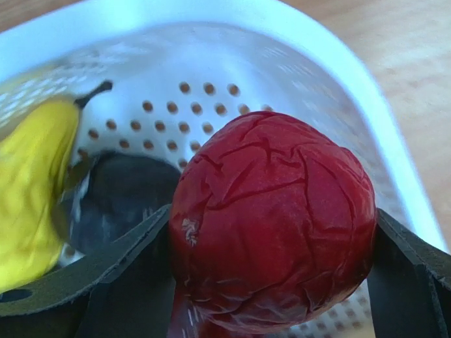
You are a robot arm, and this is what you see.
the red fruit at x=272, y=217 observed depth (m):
0.107
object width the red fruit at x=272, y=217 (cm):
5.7
